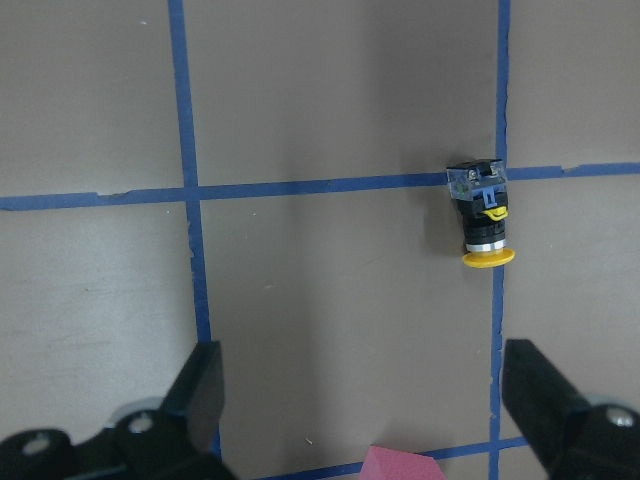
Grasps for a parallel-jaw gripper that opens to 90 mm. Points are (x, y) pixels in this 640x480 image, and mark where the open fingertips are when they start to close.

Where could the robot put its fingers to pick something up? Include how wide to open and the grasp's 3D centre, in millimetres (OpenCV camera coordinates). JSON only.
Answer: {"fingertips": [[432, 232], [518, 206]], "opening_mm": 72, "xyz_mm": [114, -15, 360]}

